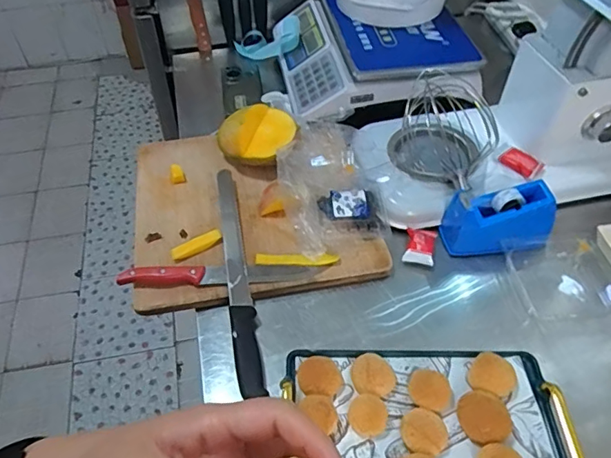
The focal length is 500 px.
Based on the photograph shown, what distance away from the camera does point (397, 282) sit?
70.7cm

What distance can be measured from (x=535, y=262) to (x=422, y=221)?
0.171 meters

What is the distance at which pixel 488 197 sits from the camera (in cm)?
70.0

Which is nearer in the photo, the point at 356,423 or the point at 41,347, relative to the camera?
the point at 356,423

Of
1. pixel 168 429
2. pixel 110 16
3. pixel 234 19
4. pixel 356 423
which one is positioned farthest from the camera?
pixel 110 16

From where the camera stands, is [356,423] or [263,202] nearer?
[356,423]

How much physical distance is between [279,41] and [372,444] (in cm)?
75.3

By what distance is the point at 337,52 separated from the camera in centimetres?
88.2

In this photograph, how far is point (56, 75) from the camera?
7.101 ft

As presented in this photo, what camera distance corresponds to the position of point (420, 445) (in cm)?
52.7

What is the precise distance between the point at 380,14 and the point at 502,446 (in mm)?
713

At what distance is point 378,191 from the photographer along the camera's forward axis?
740 millimetres

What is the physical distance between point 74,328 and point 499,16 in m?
1.376

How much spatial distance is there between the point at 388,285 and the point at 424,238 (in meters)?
0.087

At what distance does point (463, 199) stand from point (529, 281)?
0.175m

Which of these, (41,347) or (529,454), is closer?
(529,454)

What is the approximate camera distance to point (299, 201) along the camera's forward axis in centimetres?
69.5

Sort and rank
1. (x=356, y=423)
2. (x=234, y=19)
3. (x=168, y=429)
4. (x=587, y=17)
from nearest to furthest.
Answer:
(x=168, y=429) → (x=356, y=423) → (x=587, y=17) → (x=234, y=19)

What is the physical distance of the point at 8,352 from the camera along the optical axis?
1.372 meters

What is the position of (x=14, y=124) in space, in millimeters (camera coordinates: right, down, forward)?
(-1187, -427, 1956)

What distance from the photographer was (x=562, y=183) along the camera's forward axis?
0.764m

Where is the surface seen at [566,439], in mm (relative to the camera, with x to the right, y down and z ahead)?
(273, 221, 539)

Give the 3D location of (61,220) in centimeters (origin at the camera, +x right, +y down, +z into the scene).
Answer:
(-85.1, -3.0, 167.6)
